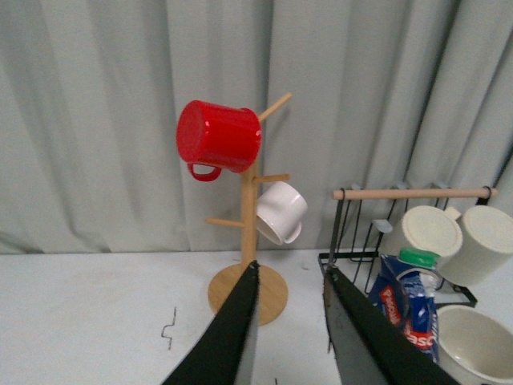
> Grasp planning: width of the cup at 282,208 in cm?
8.3
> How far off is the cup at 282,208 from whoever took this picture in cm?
44.0
